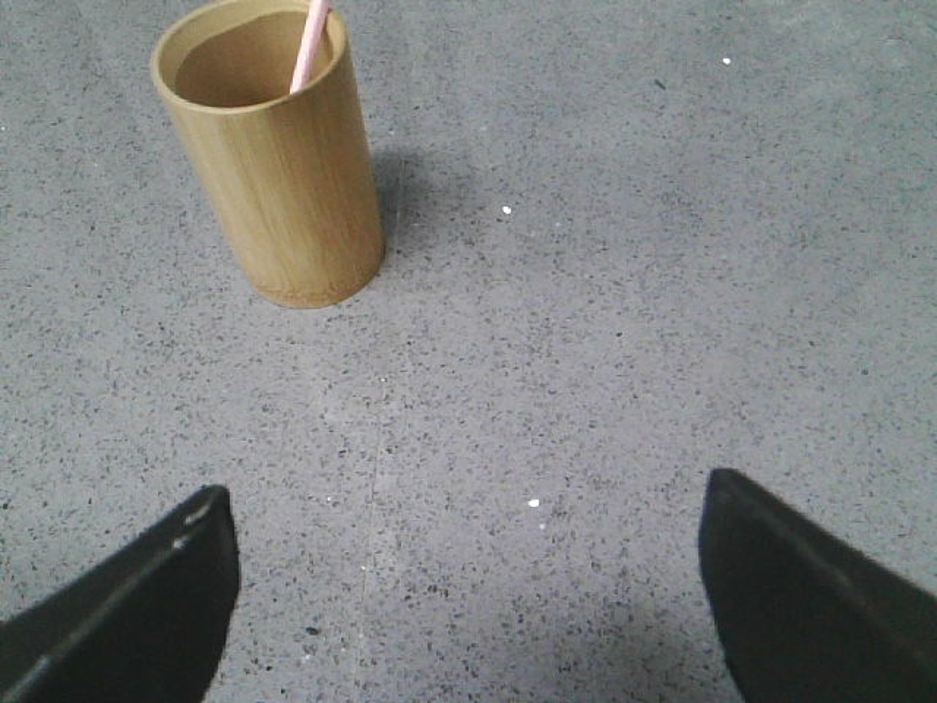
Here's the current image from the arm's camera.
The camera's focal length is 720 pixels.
| the bamboo cylinder observed depth | 0.299 m |
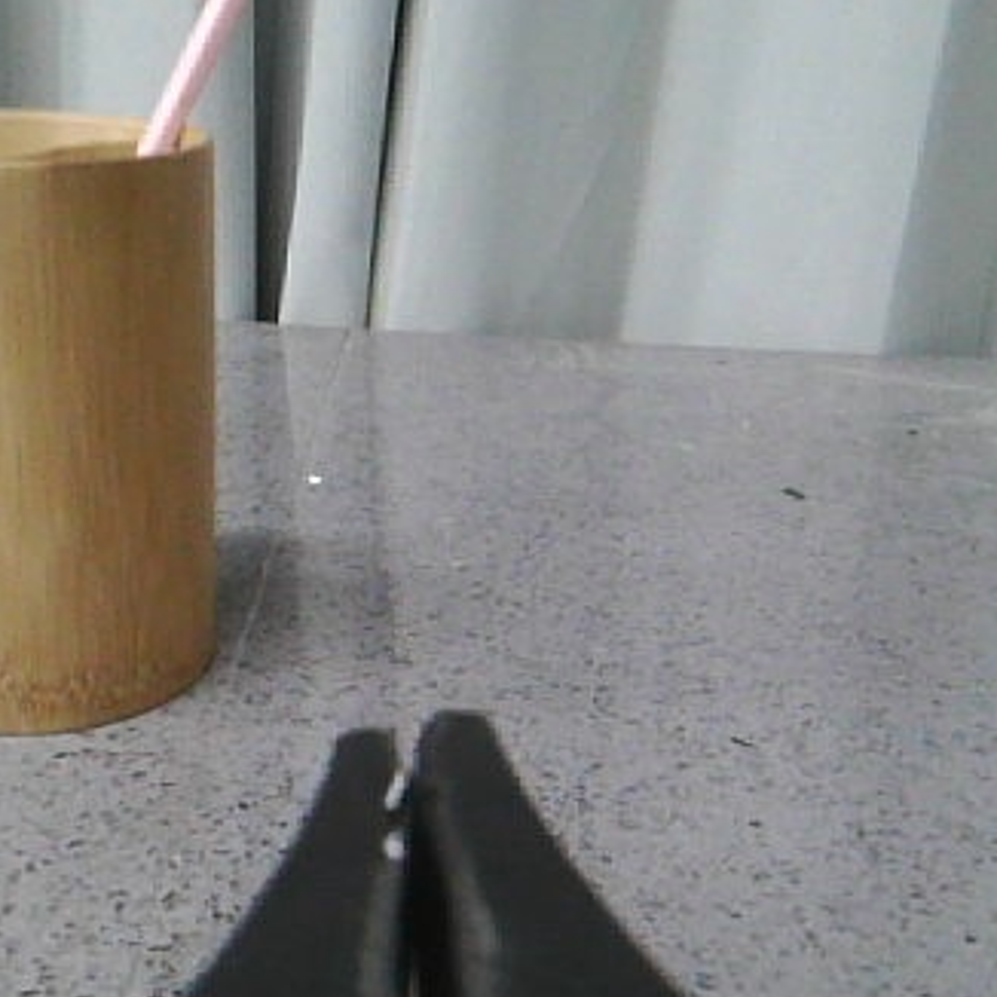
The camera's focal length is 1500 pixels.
| the bamboo cylinder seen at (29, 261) observed depth | 0.306 m |
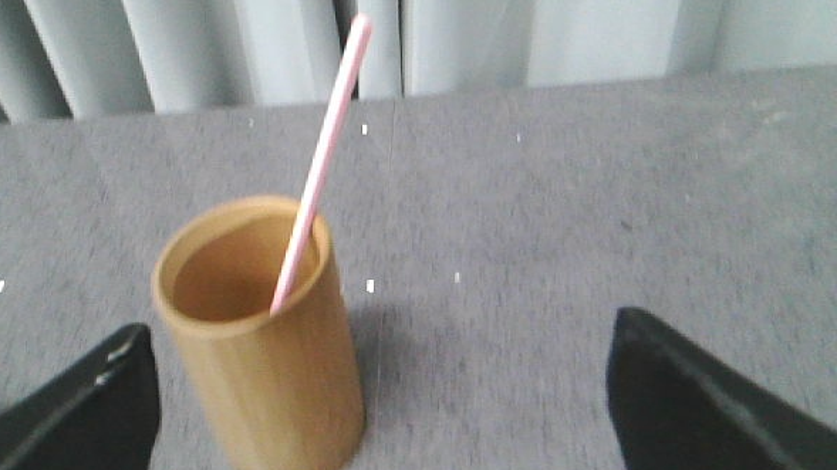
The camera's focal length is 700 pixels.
| the bamboo cylinder observed depth | 0.301 m |
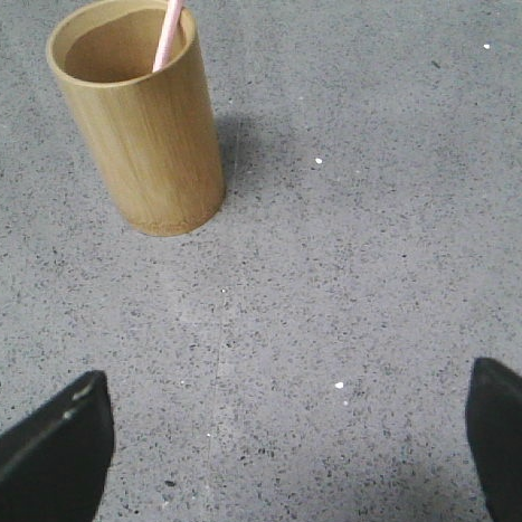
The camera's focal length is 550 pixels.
| the bamboo cylinder observed depth | 0.298 m |
